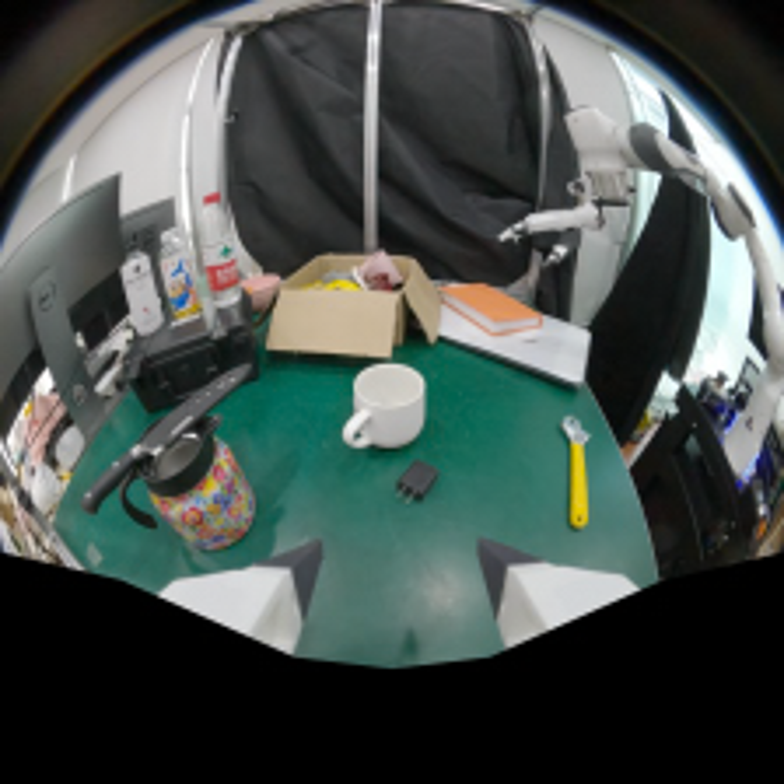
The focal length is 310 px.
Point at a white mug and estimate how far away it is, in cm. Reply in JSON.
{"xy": [386, 407], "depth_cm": 34.8}
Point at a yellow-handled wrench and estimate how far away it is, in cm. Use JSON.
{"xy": [575, 474], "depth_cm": 35.4}
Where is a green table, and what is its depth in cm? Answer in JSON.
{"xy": [474, 404], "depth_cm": 48.3}
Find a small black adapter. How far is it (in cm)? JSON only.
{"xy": [418, 481], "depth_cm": 34.2}
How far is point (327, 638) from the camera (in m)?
0.21
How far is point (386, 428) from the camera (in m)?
0.37
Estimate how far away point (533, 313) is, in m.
0.66
